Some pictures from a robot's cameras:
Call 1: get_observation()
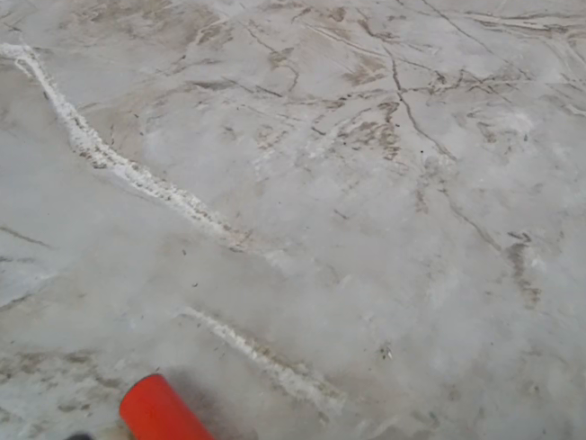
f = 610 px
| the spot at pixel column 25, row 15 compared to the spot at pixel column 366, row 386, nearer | spot at pixel column 366, row 386 |
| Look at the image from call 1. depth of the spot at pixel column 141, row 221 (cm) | 27.1 |
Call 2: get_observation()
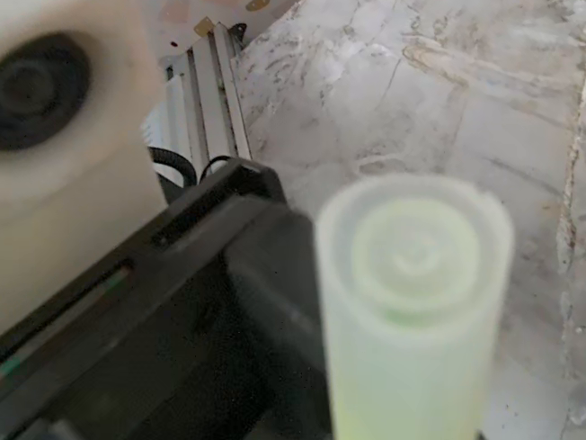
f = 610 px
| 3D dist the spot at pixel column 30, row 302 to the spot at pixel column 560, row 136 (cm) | 28.6 |
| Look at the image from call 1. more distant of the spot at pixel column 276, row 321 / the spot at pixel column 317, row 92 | spot at pixel column 317, row 92 |
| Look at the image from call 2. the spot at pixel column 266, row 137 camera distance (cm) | 51.2 |
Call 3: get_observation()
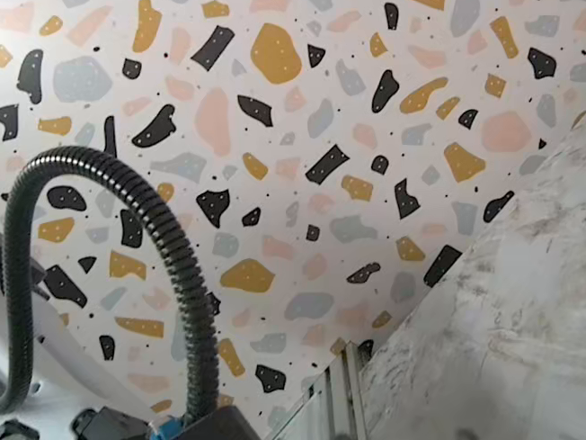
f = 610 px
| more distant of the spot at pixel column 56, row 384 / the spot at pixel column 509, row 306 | spot at pixel column 509, row 306 |
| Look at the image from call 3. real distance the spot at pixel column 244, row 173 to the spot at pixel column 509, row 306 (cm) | 34.4 |
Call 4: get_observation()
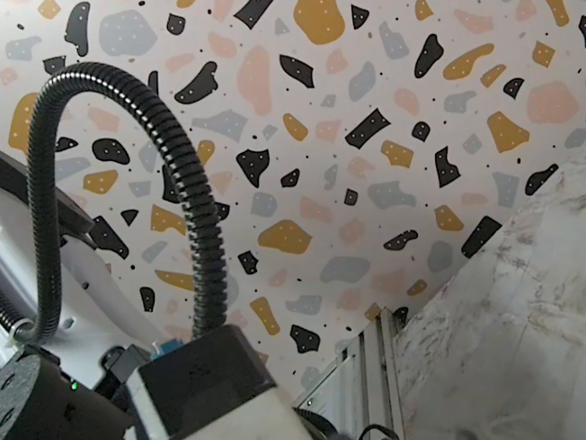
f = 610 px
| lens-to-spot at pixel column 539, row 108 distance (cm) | 67.6 |
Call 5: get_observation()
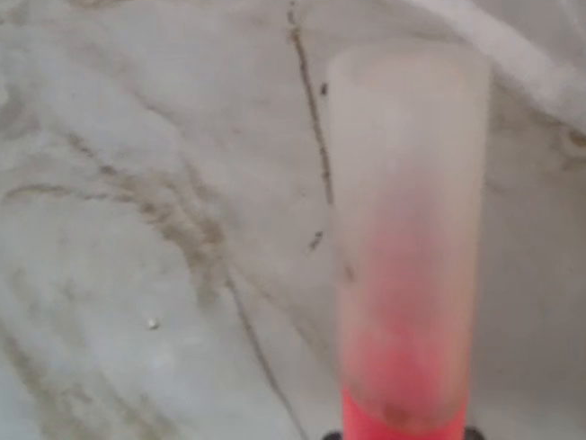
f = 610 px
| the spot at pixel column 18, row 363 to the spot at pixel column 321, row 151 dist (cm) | 7.1 |
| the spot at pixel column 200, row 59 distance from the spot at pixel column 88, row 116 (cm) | 2.5 |
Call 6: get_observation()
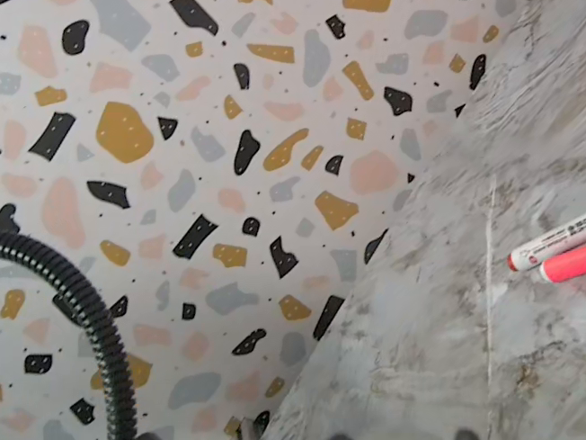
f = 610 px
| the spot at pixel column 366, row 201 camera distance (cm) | 76.7 |
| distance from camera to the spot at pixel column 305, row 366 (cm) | 71.3 |
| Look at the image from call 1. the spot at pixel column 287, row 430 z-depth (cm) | 20.8 |
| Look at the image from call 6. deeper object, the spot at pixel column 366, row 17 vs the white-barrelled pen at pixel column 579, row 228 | spot at pixel column 366, row 17 |
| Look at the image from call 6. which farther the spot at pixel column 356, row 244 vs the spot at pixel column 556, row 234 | spot at pixel column 356, row 244 |
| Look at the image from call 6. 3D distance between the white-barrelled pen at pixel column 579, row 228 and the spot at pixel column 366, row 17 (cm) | 43.5 |
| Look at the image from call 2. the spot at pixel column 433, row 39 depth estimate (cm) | 43.0 |
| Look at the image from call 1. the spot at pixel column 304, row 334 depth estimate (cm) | 23.0 |
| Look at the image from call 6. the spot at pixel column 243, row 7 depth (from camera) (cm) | 71.2 |
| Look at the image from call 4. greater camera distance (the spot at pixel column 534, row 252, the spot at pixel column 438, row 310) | spot at pixel column 438, row 310 |
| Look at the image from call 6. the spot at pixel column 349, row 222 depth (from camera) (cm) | 76.9 |
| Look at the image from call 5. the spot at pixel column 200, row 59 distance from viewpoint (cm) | 12.8 |
